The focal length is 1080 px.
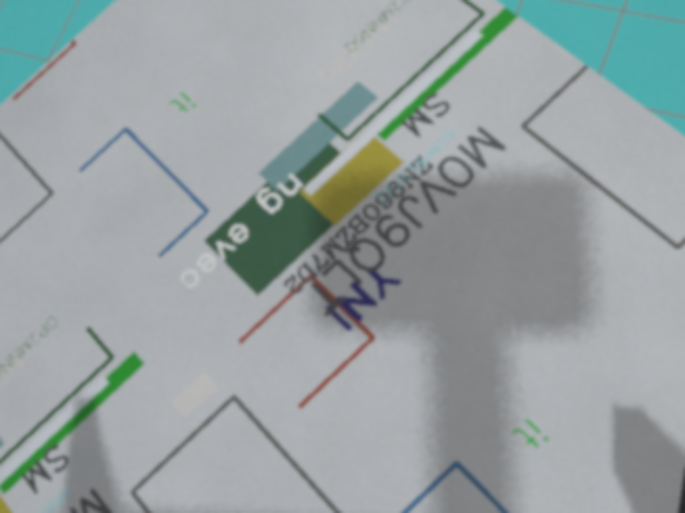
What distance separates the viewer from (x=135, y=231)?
24.5cm

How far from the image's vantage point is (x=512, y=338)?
215 millimetres

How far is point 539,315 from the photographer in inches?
8.51

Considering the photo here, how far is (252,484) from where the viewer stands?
0.215 metres
